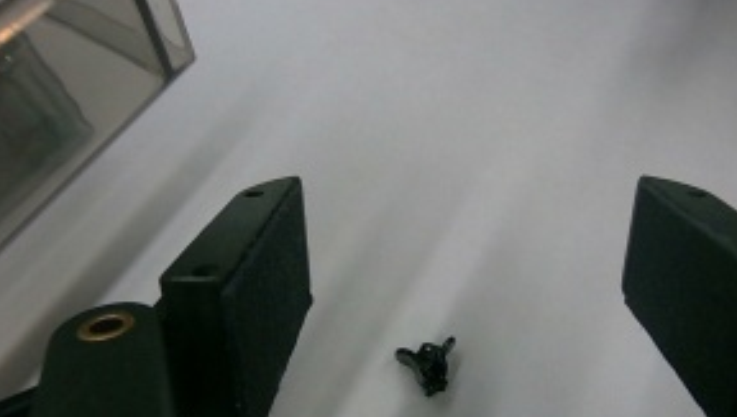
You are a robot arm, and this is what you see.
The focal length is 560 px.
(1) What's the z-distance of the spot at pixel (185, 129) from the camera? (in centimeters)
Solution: In camera coordinates, the spot at pixel (185, 129) has a depth of 19.3 centimeters.
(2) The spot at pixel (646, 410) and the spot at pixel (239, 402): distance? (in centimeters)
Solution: From the spot at pixel (646, 410) to the spot at pixel (239, 402) it is 11.8 centimeters.
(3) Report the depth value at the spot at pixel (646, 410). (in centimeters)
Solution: The z-distance from the camera to the spot at pixel (646, 410) is 14.2 centimeters.
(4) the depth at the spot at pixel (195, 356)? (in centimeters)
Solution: The range from the camera to the spot at pixel (195, 356) is 7.8 centimeters.
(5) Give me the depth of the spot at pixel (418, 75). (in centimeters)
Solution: The distance from the camera to the spot at pixel (418, 75) is 20.4 centimeters.
